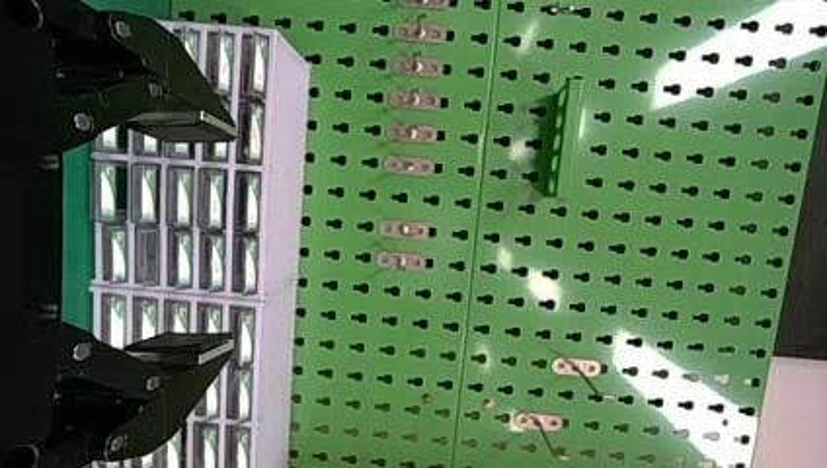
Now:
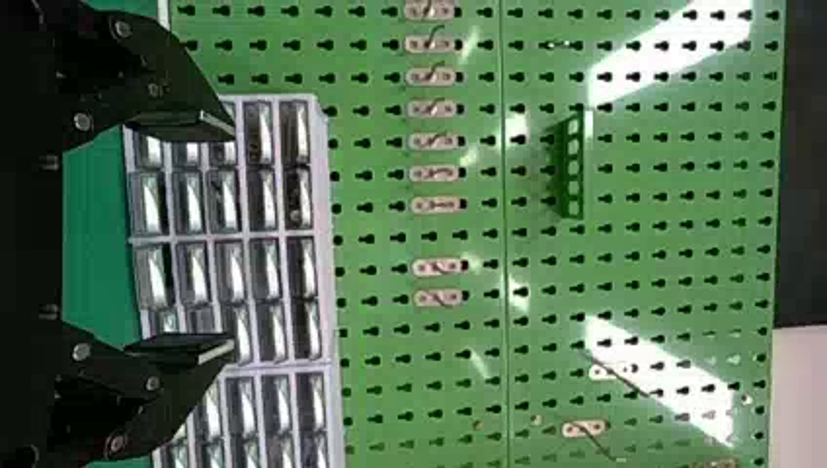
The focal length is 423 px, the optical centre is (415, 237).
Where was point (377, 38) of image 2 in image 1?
out of view
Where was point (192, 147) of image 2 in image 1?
hidden
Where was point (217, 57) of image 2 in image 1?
out of view
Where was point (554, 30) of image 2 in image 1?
out of view
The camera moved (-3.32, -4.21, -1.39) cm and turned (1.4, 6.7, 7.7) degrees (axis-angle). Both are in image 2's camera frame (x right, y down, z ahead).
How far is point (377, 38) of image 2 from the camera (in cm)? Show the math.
In image 1: out of view, so can't triangulate
Depth ~ 67.2 cm
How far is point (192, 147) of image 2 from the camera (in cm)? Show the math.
In image 1: hidden, so can't triangulate
Depth ~ 50.0 cm
